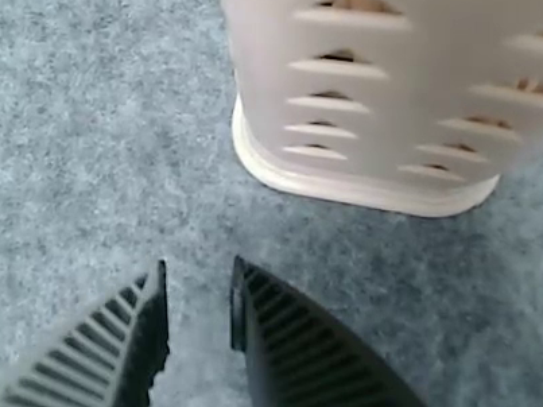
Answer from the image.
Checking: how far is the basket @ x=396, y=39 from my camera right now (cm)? 8 cm
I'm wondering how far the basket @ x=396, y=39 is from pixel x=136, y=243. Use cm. 9 cm
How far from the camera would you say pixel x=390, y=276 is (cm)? 15 cm
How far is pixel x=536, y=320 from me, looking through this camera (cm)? 15 cm
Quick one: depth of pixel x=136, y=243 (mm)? 147 mm
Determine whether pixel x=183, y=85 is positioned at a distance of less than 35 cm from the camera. yes
